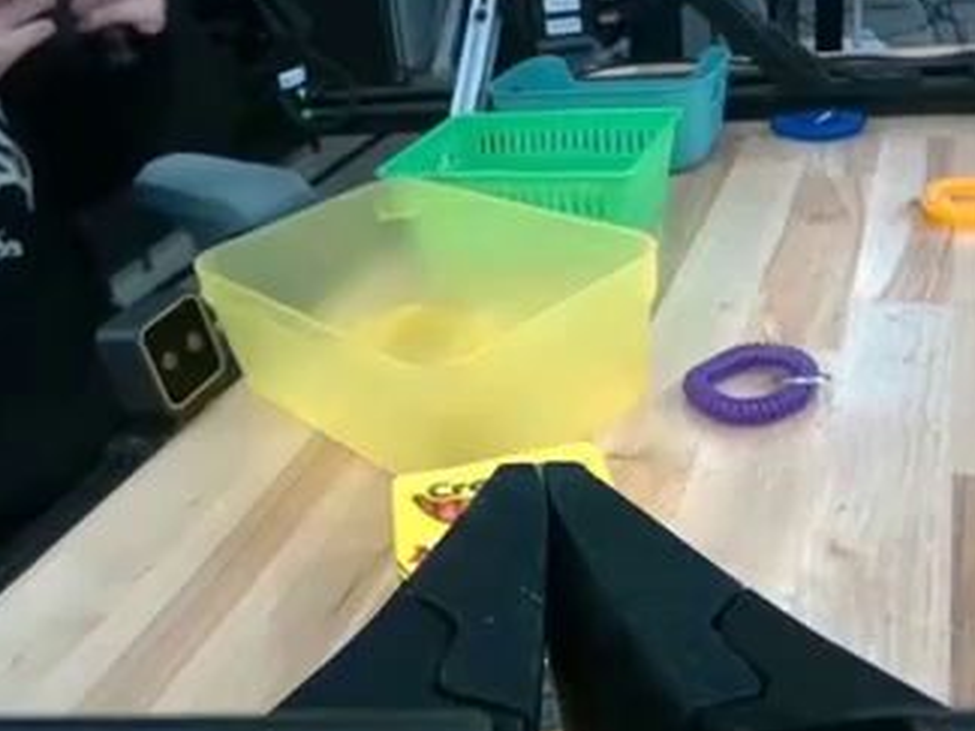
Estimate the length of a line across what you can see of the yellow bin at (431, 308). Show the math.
Actual size ~ 18.9 cm
Edges: (235, 350), (655, 290)
Size in the image = sqrt((655 - 235)**2 + (350 - 290)**2) = 424 px
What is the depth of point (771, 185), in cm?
59.7
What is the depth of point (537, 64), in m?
0.718
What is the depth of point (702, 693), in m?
0.060
